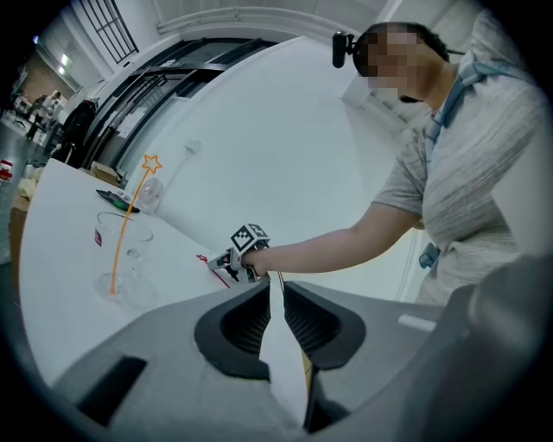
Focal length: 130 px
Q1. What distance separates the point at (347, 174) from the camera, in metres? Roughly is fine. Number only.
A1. 0.84

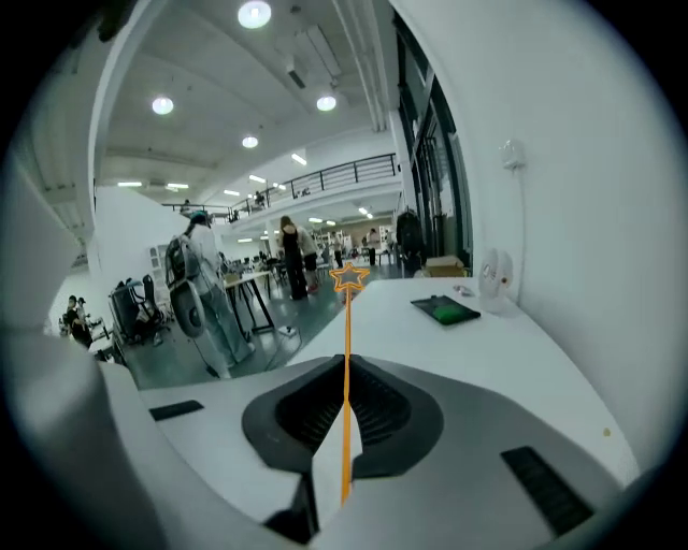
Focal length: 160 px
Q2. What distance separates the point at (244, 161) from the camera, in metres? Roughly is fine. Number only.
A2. 4.28

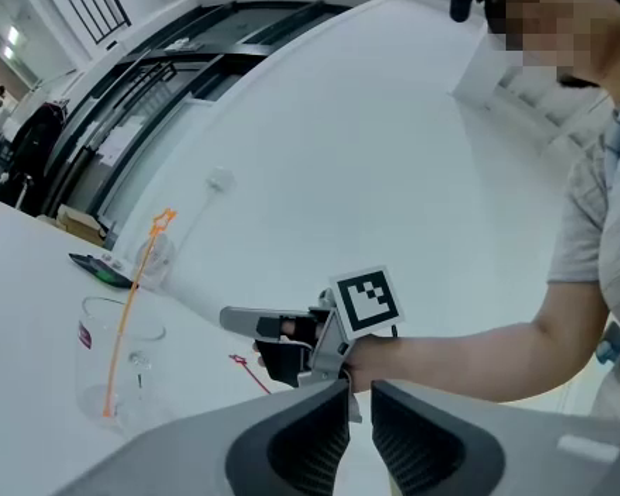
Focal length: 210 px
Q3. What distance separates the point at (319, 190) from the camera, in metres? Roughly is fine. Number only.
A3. 0.86

